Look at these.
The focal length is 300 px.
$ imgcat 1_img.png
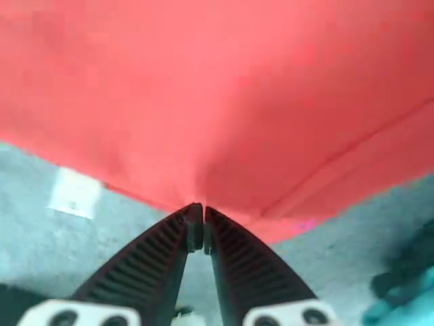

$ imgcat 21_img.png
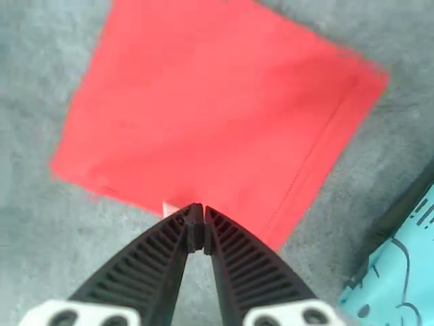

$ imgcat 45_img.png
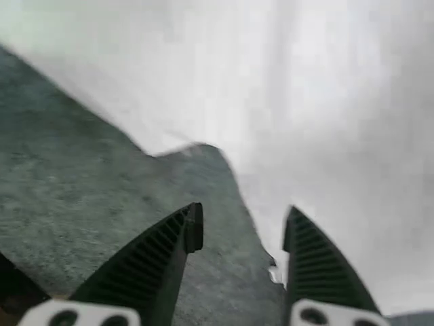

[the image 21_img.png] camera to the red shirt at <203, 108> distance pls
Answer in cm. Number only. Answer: 21.8
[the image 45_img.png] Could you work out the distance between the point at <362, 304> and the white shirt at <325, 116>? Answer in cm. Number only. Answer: 11.8
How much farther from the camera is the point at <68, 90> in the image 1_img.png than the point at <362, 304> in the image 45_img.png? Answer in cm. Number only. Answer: 5.8
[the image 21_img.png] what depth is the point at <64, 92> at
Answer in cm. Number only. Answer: 21.5
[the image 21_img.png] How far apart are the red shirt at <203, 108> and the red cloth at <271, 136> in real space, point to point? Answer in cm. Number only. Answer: 5.3
